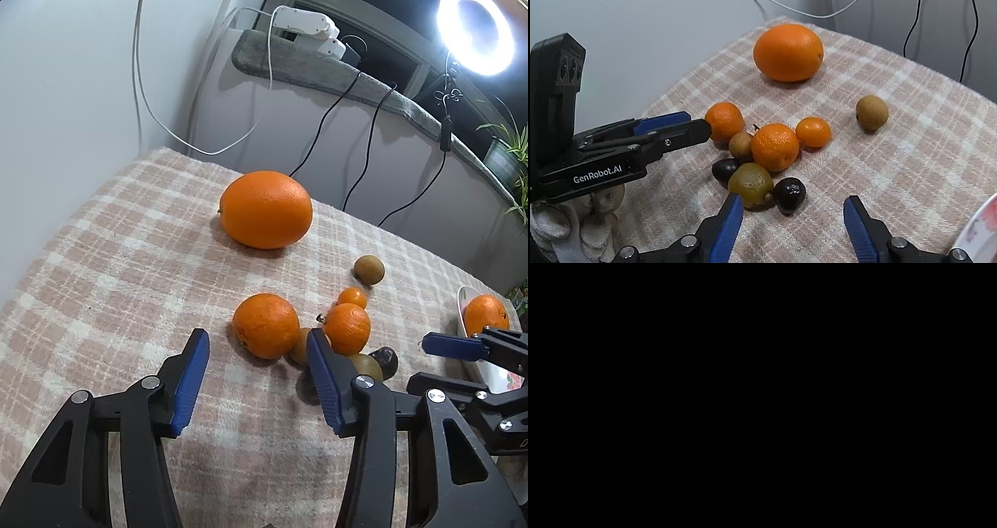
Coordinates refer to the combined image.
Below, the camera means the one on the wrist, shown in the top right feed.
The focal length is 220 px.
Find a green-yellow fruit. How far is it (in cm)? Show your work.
Position in the image: (751, 184)
Edge pixels: (737, 170), (768, 202)
Apparent size = sqrt((768 - 737)^2 + (202 - 170)^2) = 45 px
Physical size: about 3.2 cm
Distance = focal length * physical size / apparent size = 220 * 3.2 / 45 = 15.6 cm
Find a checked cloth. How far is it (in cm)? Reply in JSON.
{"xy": [913, 146], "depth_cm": 16.2}
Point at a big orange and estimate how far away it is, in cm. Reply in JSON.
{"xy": [788, 52], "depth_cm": 19.9}
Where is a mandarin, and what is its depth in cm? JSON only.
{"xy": [724, 121], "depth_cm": 18.3}
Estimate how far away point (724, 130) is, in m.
0.19
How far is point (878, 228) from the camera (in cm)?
8.4
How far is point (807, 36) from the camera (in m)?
0.20
